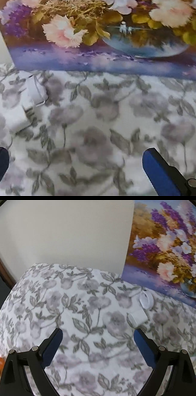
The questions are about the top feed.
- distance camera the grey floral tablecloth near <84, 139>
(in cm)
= 26.6
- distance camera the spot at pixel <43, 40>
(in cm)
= 30.4
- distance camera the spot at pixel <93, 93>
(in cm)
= 31.7
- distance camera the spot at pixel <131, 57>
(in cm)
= 30.8
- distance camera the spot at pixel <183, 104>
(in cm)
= 28.9
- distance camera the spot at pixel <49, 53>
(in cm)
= 32.7
